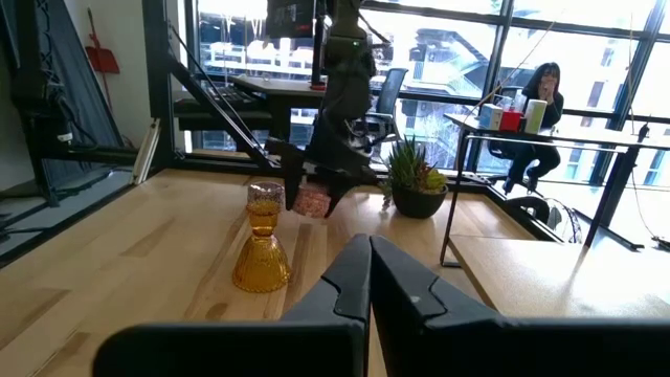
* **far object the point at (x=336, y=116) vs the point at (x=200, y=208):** The point at (x=200, y=208)
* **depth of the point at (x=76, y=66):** 238.3 centimetres
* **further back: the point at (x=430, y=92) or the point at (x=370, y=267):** The point at (x=430, y=92)
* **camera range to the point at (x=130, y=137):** 298.3 centimetres
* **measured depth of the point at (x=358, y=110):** 45.5 centimetres
